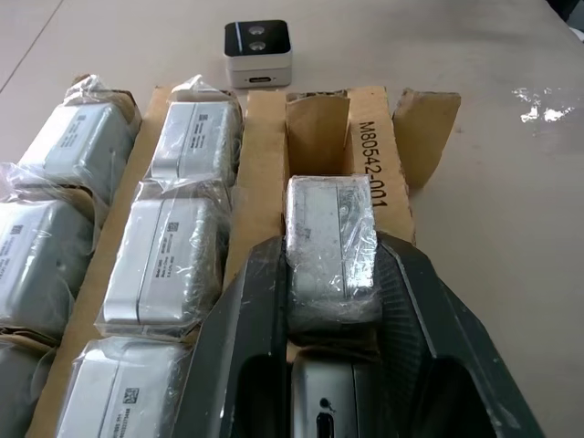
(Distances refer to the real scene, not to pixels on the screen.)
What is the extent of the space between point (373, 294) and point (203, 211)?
57 millimetres

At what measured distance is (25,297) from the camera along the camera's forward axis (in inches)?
3.70

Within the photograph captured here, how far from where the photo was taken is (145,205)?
10.9 centimetres

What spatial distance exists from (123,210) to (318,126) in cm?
8.2

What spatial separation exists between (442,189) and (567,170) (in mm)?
68

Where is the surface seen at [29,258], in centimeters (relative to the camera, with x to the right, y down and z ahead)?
(-7.3, 1.1, 9.9)

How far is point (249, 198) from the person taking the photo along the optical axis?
12.5cm

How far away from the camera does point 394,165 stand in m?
0.13

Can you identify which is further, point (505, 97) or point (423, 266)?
point (505, 97)

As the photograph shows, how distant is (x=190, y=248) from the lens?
10.1 cm

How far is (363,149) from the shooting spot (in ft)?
0.46

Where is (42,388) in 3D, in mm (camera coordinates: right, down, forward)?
(-67, 45, 95)

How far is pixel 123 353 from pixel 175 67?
0.640 feet

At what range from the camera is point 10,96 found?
0.21 meters

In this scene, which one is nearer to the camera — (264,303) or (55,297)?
(264,303)

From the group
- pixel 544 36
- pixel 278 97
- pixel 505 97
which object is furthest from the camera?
pixel 544 36

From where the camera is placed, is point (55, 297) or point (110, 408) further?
point (55, 297)

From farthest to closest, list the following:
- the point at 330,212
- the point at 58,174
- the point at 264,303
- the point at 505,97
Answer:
the point at 505,97 > the point at 58,174 > the point at 330,212 > the point at 264,303

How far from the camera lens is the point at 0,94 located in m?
0.21

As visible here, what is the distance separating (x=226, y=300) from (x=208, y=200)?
0.05 metres

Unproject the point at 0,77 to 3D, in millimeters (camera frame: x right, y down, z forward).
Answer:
(-181, -89, 220)

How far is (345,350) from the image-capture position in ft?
0.27

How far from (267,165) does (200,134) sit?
2.7 centimetres
